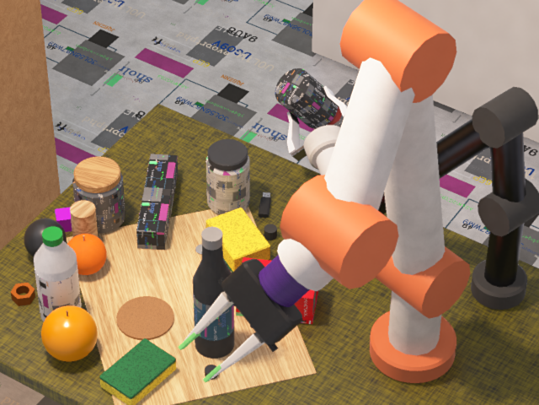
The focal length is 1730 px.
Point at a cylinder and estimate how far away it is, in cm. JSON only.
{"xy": [83, 218], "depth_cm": 270.1}
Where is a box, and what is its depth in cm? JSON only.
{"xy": [157, 202], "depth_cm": 277.9}
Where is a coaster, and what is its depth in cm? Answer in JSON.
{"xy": [145, 318], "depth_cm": 264.4}
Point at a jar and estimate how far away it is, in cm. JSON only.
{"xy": [227, 176], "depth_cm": 274.9}
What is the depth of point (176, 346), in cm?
260.8
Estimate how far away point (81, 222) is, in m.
2.71
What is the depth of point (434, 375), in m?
2.55
